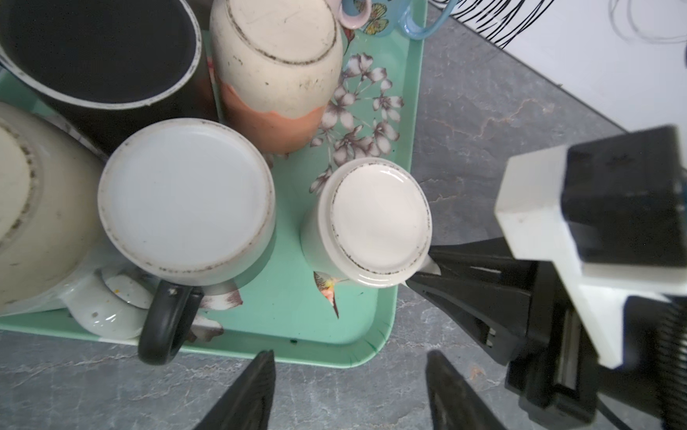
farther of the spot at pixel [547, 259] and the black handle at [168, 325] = The black handle at [168, 325].
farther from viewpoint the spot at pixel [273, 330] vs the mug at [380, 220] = The spot at pixel [273, 330].
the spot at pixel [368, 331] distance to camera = 0.234 m.
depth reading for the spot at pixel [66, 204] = 0.111 m.
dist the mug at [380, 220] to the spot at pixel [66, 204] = 0.148 m.
